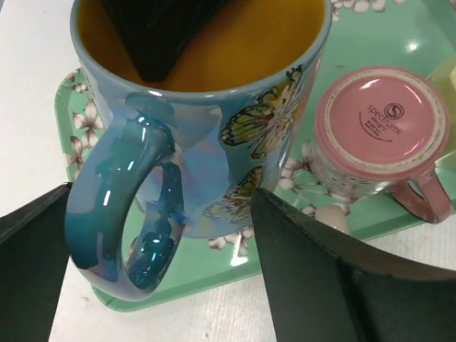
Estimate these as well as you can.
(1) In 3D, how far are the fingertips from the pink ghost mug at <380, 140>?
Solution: 7.1 in
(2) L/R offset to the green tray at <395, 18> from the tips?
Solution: right 9.2 in
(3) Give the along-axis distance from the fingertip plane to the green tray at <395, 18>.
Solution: 10.6 in
